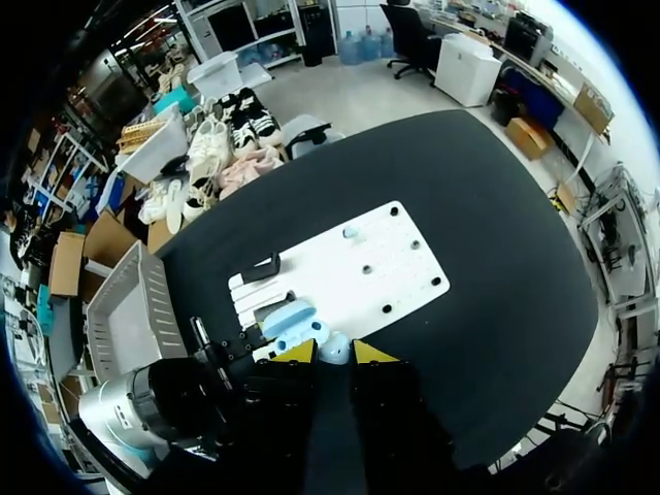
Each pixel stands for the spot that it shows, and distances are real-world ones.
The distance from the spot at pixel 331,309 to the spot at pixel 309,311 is 4.7 inches.
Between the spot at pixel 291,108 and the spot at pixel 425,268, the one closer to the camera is the spot at pixel 425,268.
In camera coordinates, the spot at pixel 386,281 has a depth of 11.4 inches.
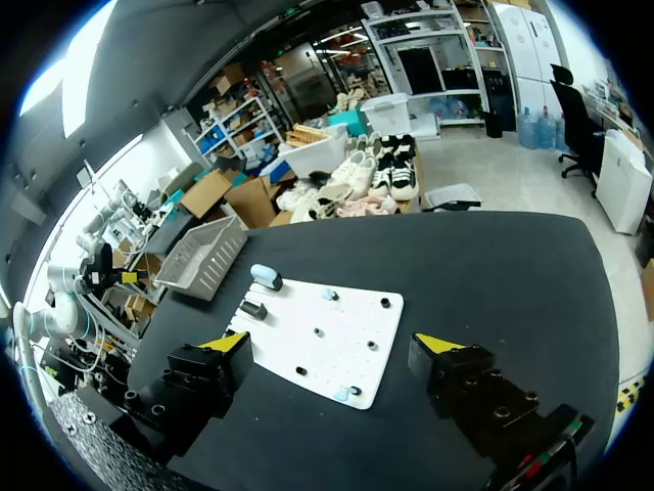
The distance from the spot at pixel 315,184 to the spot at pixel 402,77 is 90.0 inches.
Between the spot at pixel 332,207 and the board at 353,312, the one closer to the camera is the board at 353,312.
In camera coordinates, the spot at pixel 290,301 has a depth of 13.9 inches.
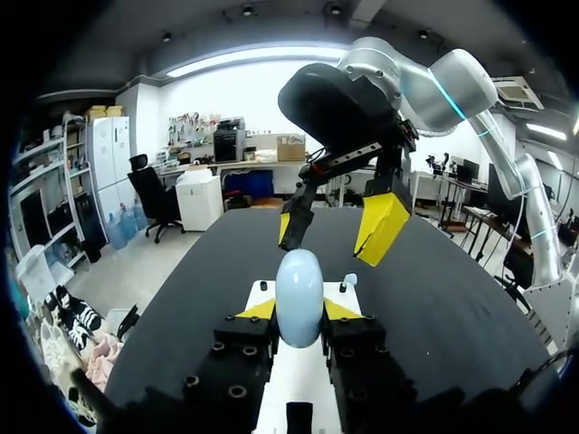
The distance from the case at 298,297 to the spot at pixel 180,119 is 148.8 inches.
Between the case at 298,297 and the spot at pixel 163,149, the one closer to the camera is the case at 298,297.
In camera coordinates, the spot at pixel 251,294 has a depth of 10.5 inches.
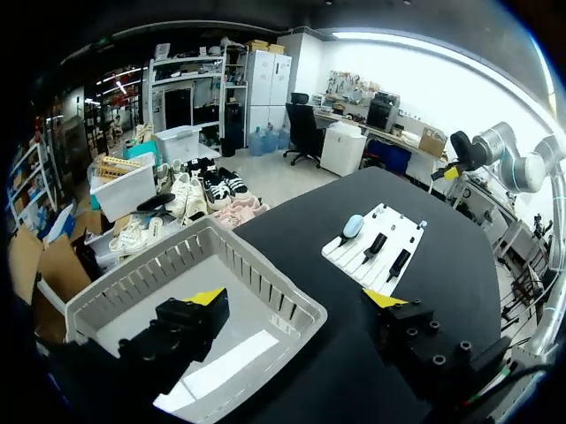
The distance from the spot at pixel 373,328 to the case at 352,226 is 11.1 inches.
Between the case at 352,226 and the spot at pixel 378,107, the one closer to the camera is the case at 352,226.
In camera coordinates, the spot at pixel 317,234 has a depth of 15.9 inches.
